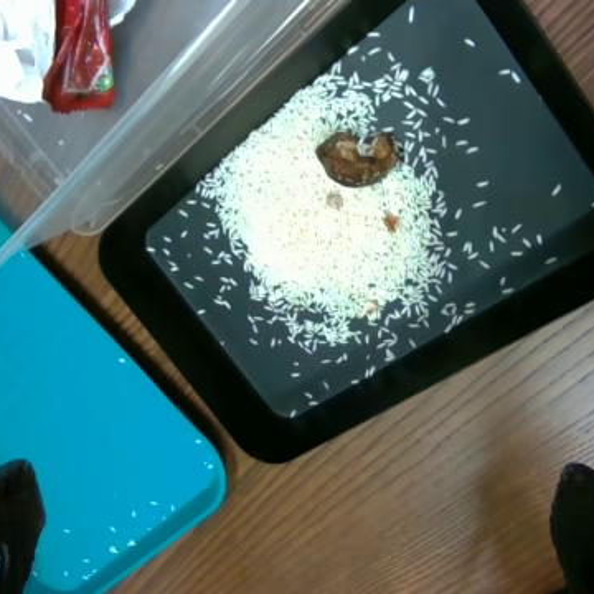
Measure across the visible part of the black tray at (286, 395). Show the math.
Real size ≈ 28.4 cm
Edges: (168, 354), (573, 84)
Size in the image = sqrt((573 - 168)^2 + (354 - 84)^2) = 487 px
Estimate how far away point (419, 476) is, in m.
0.37
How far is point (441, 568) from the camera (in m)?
0.39
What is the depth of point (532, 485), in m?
0.35
